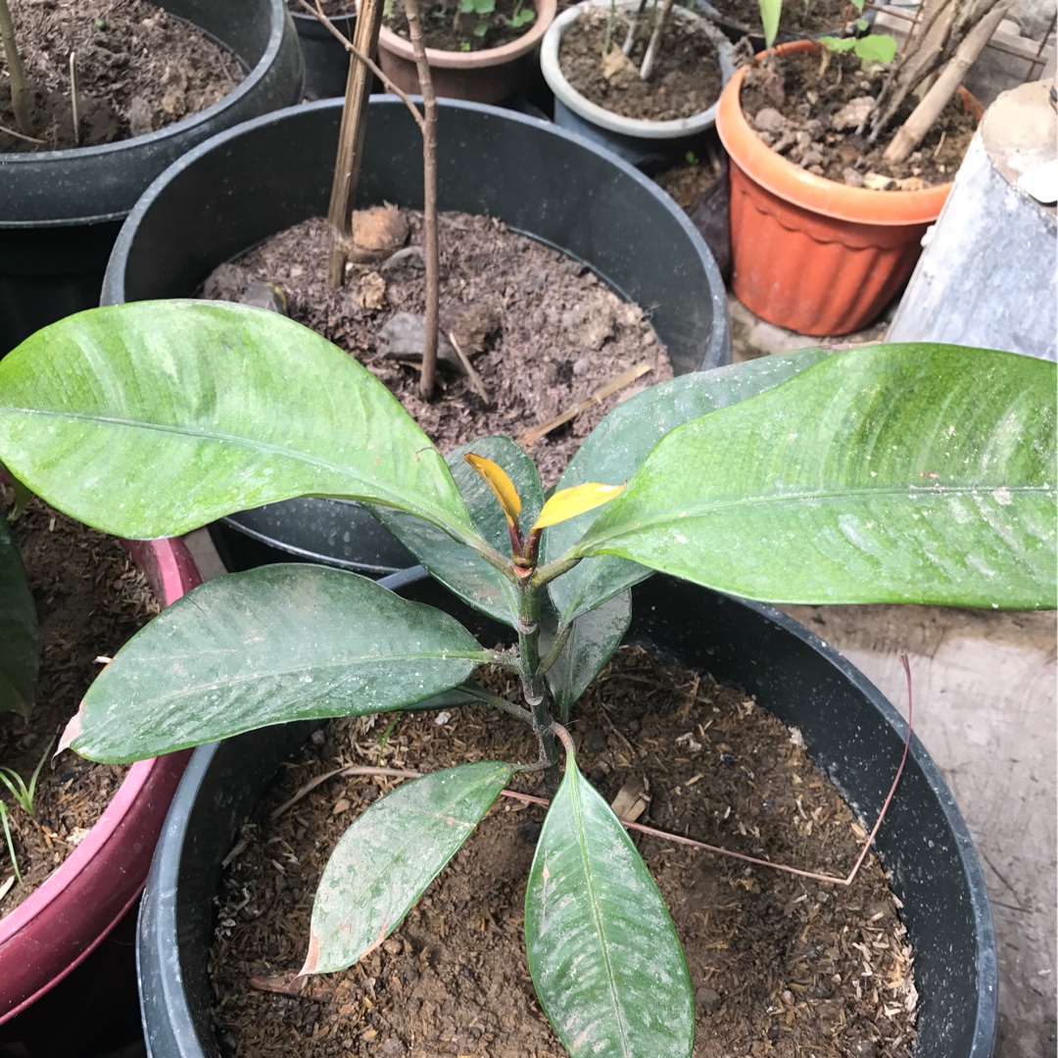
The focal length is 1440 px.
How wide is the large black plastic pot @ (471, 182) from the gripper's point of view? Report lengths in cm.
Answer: 38.2 cm, roughly.
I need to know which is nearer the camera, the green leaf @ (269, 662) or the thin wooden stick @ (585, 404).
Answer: The green leaf is closer.
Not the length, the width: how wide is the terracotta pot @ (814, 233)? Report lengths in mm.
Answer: 195 mm or so.
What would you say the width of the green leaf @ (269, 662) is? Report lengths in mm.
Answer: Looks like 66 mm.
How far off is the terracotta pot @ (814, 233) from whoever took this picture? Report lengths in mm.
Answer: About 1084 mm.
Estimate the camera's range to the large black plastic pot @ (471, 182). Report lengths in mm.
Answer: It's about 990 mm away.
